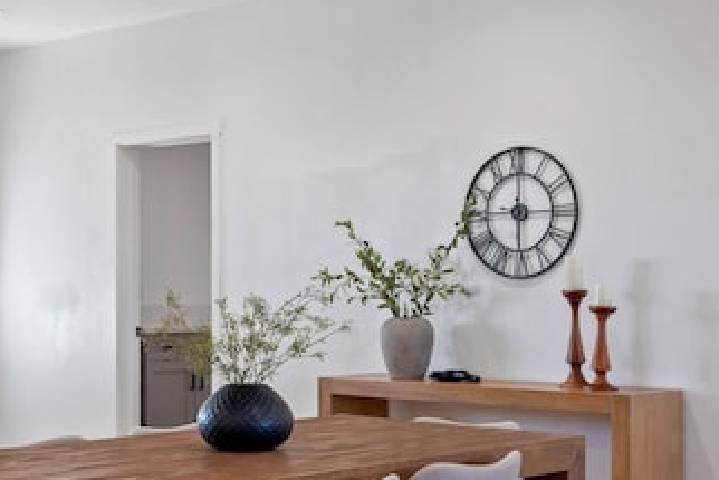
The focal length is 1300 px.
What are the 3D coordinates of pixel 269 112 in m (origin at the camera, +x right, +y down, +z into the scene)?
(-0.49, -0.68, 6.98)

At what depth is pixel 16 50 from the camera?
27.4ft

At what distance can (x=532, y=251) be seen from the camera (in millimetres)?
5933

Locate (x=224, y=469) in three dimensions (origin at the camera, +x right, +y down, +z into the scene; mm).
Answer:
(-319, 545, 3042)

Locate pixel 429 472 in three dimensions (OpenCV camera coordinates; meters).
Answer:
(0.17, 0.56, 3.15)

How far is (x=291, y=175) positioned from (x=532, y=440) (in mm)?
3419

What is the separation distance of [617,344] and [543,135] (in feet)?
3.27

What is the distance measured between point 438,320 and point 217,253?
5.03ft

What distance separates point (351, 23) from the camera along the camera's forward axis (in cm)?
663

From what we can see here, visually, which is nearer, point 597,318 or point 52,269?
point 597,318

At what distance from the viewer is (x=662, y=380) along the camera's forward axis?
5.53 m

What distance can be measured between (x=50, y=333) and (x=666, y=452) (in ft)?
13.8

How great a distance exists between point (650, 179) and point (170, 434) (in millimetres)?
2709

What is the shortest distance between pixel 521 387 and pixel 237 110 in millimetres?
2450

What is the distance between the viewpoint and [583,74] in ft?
19.1

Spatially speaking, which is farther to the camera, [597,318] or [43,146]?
[43,146]

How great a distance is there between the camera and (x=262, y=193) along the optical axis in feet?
23.0

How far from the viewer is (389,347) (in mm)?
5946

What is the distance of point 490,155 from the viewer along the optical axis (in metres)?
6.10

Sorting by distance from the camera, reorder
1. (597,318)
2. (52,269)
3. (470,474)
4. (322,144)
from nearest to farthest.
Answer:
(470,474) → (597,318) → (322,144) → (52,269)

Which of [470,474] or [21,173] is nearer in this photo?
[470,474]

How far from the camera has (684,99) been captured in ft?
18.2

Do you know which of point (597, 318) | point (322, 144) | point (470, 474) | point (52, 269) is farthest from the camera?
point (52, 269)
